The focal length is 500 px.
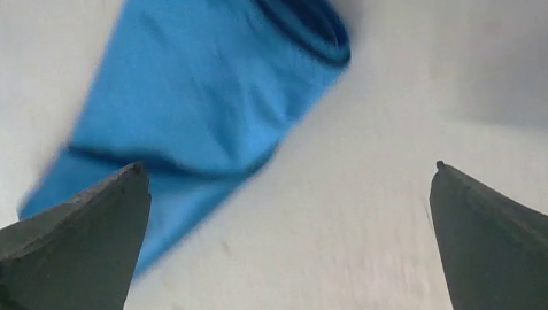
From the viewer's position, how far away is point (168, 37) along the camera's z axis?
8.02 inches

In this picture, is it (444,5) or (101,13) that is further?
(101,13)

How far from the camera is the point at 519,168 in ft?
0.51

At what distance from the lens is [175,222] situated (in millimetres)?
243

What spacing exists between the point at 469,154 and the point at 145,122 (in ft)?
0.46

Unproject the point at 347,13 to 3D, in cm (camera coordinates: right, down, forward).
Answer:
(2.6, -5.0, 17.1)

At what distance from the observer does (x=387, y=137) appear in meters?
0.18

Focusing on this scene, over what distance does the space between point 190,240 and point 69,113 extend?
0.11 m

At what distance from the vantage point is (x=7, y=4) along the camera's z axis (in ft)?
0.96

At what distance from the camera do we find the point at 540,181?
154mm

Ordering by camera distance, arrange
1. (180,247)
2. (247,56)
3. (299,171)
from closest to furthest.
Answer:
1. (247,56)
2. (299,171)
3. (180,247)

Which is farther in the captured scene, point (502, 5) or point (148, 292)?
point (148, 292)

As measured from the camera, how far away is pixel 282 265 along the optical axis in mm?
235

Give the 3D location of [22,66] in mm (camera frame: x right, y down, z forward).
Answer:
(-155, -55, 307)

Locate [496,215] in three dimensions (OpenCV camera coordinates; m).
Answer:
(0.046, 0.012, 0.102)

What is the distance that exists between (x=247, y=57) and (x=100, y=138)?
0.349 feet

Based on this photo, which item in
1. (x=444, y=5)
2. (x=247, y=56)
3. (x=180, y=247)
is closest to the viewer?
(x=444, y=5)

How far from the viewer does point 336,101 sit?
187 mm

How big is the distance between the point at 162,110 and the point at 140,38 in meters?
0.03

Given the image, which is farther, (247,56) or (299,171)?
(299,171)

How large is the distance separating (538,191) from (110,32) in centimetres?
20.4

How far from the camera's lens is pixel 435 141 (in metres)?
0.17

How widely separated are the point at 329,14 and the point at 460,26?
0.150 ft
